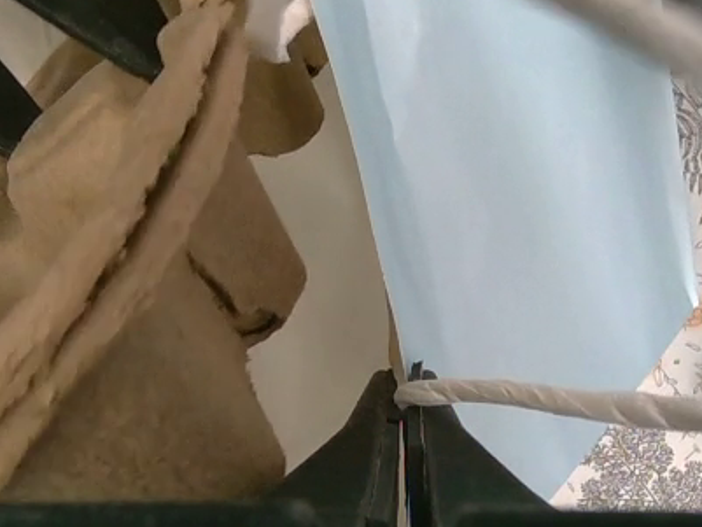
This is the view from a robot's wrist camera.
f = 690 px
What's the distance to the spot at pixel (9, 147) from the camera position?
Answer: Around 0.16 meters.
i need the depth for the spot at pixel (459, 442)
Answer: Around 0.10 meters.
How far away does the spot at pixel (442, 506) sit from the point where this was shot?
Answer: Around 0.07 meters.
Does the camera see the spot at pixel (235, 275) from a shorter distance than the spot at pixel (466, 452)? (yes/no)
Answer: No.
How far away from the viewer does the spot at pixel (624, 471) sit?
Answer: Around 0.41 meters.
